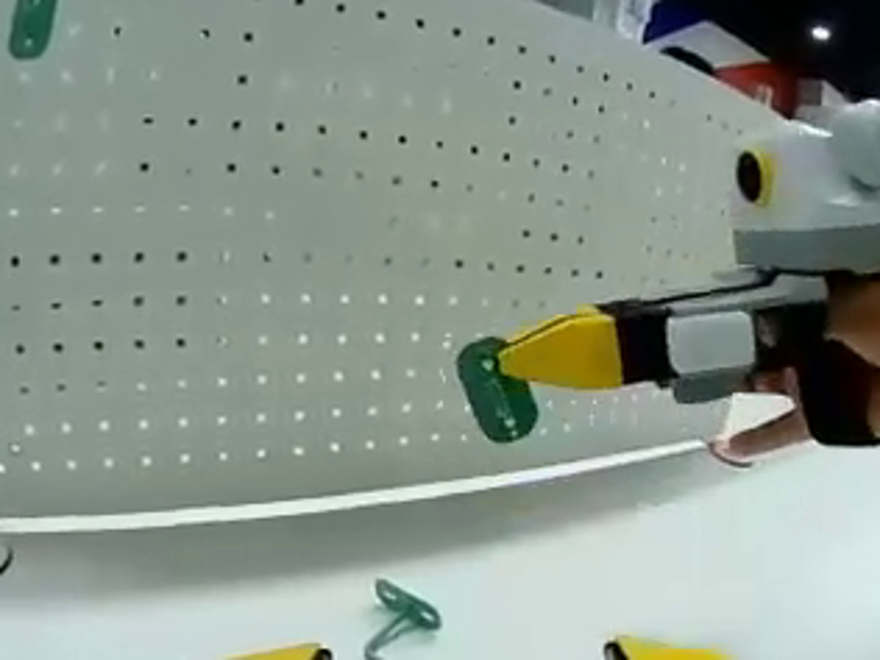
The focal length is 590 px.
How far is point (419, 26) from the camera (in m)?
0.323
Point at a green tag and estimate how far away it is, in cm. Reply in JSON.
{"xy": [502, 402], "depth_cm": 23.5}
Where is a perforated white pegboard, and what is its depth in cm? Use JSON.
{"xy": [279, 171], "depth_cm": 31.8}
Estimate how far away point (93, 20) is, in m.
0.232
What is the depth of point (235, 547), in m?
0.347
